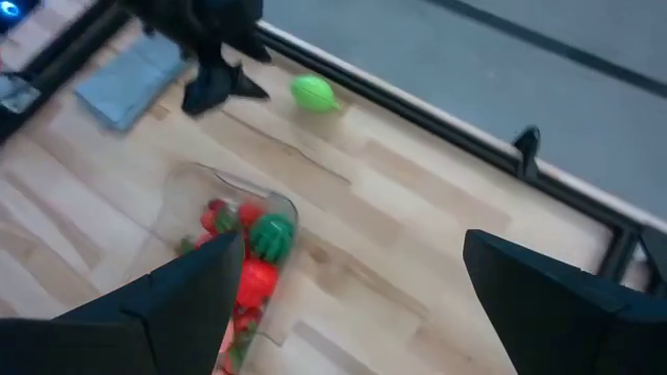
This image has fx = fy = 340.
**Does the end effector need a leftward or rightward shift to align with the striped green melon at x=273, y=234?**
Left.

